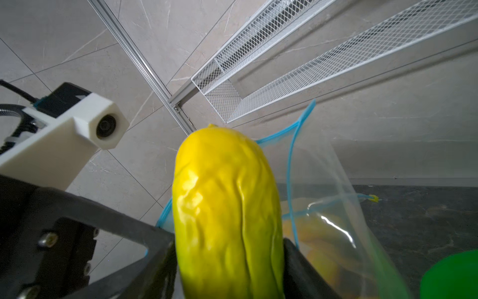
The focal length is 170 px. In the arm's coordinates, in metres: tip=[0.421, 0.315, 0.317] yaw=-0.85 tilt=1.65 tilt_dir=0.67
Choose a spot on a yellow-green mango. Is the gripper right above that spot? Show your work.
Yellow-green mango: pixel (224, 193)
Going straight down, the gripper lands at: (231, 245)
Gap right in the image ≈ 0.018 m (measured in the arm's xy plane; from this camera angle, the point appears left of the landing spot)
Gap up in the image ≈ -0.010 m (measured in the arm's xy plane; from this camera angle, the point appears above the landing spot)
Image right, in the arm's axes = (cos(yaw), sin(yaw)) = (cos(-0.85), sin(-0.85)) = (0.660, -0.751)
Image up, in the arm's axes = (-sin(yaw), cos(yaw)) = (0.751, 0.660)
Move = gap right * image right + gap up * image up = 0.018 * (0.660, -0.751) + (-0.010) * (0.751, 0.660) = (0.004, -0.020) m
Goal = tip + move = (0.421, 0.315) + (0.004, -0.020) = (0.425, 0.295) m
Distance to move = sqrt(0.004^2 + (-0.020)^2) = 0.02040 m
Lined up (within 0.02 m)? 0.02040 >= 0.02, so no
